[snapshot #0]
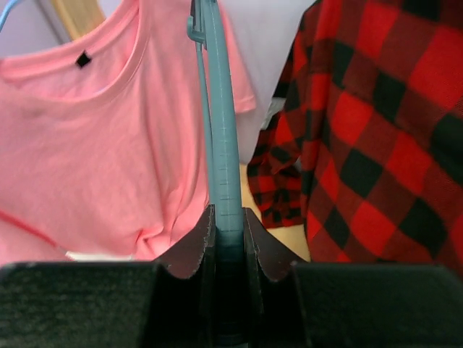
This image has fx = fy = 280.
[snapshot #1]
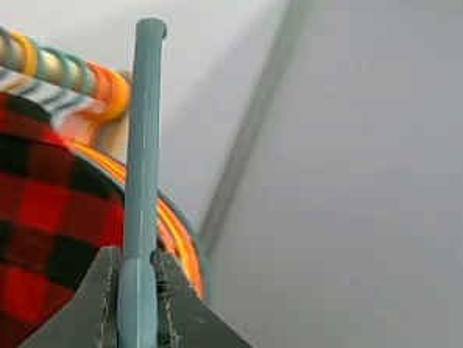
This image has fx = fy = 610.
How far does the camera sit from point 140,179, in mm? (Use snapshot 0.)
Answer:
434
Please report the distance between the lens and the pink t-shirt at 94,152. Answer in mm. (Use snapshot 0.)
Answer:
365
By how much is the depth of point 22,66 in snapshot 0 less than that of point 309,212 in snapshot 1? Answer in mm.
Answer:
792
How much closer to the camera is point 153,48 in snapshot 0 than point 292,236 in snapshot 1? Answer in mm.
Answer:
715
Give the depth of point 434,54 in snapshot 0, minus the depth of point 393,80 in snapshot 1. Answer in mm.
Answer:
-836
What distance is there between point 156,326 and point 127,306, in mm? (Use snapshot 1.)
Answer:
7
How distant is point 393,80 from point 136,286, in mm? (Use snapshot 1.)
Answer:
971
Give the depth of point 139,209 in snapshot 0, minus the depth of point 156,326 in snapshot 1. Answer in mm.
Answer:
354
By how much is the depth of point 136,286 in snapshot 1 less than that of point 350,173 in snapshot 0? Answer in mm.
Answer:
183
